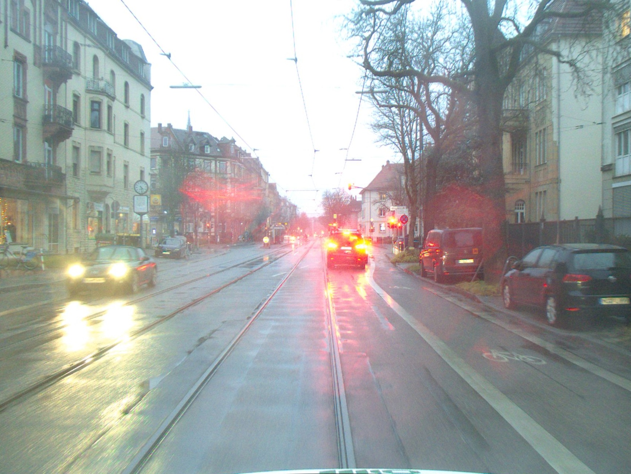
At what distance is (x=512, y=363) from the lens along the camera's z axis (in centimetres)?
804

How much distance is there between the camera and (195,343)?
9177mm

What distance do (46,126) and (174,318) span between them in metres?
31.5

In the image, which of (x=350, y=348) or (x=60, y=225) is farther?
(x=60, y=225)

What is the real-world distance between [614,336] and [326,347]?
14.9ft

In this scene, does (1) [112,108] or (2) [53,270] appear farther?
(1) [112,108]

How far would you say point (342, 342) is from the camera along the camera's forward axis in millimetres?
9263

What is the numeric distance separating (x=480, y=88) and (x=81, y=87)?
3506 cm

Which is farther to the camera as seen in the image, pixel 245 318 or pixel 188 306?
pixel 188 306

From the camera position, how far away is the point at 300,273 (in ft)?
85.1

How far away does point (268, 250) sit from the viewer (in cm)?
7235

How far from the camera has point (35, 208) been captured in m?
39.5

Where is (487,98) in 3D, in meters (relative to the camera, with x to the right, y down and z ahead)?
(4.82, -3.68, 17.67)

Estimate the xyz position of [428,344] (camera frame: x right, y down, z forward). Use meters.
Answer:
(1.63, 1.49, 9.19)

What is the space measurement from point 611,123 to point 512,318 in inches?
945

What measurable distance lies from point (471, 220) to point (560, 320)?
29.5 metres

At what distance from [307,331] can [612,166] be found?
27.4m

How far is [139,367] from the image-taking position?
24.5 ft

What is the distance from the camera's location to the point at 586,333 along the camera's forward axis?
1037 cm

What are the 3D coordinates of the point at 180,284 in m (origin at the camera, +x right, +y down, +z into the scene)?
(-4.21, 1.42, 20.00)

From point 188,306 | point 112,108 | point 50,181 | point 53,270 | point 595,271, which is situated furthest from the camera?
point 112,108

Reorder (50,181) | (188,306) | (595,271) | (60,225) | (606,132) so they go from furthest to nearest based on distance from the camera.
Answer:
1. (60,225)
2. (50,181)
3. (606,132)
4. (188,306)
5. (595,271)

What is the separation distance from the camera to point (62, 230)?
4249 centimetres
